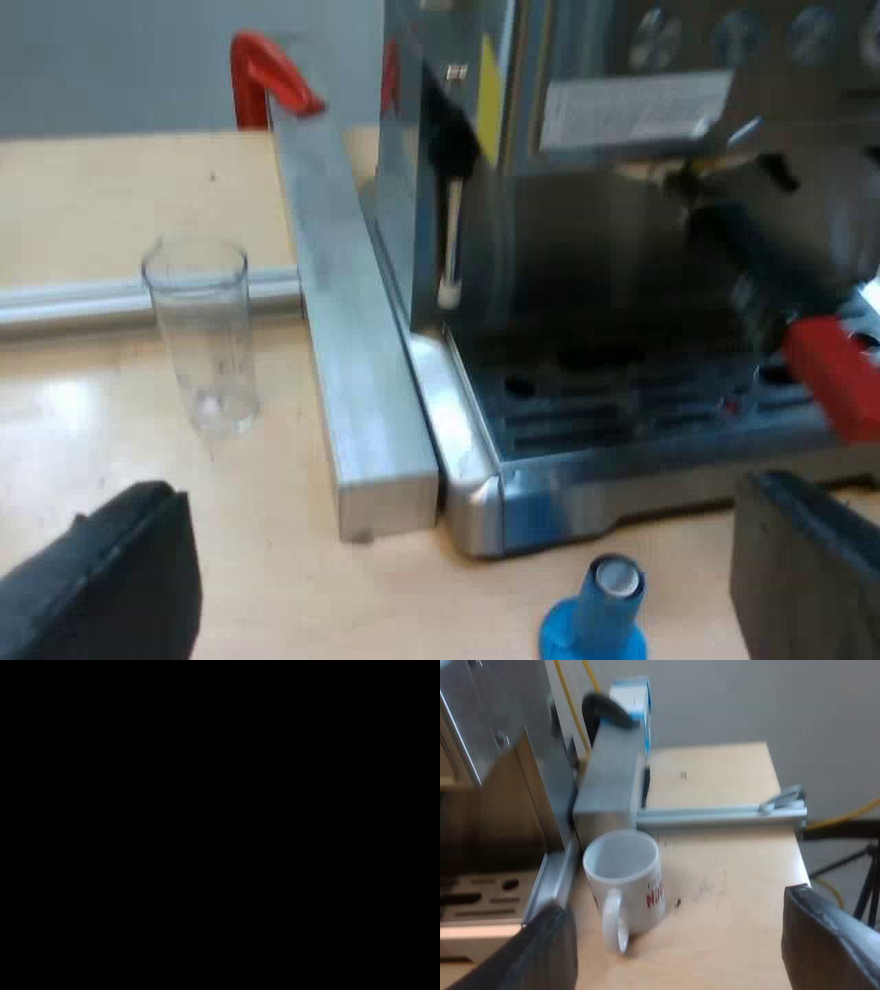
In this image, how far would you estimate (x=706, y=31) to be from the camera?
0.285m

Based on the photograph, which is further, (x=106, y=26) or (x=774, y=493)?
(x=106, y=26)

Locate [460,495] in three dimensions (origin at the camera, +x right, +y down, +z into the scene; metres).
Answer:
(0.004, 0.072, 0.412)

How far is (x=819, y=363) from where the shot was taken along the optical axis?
0.936ft

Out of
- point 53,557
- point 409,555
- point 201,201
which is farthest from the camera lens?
point 201,201

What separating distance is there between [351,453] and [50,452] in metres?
0.185

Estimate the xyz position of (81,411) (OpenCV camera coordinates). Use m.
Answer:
(-0.219, 0.036, 0.499)

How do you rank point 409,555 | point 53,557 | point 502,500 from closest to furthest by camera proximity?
point 53,557, point 502,500, point 409,555

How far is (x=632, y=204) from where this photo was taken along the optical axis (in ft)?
1.514

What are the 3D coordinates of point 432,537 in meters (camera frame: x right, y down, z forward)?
(-0.010, 0.101, 0.448)

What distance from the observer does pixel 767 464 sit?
0.446 metres

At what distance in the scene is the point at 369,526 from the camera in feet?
1.426

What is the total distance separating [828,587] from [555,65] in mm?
219

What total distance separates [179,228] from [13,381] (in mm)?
183

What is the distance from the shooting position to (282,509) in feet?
1.496

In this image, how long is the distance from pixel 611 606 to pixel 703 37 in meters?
0.226

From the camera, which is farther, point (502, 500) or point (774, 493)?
point (502, 500)

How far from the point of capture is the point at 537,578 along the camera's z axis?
434 mm

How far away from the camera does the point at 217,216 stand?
0.660 m

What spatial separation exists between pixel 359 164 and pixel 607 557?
1.375ft

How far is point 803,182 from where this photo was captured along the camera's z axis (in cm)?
48.6

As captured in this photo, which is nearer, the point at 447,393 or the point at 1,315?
the point at 447,393

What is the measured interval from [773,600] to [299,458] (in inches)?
15.56
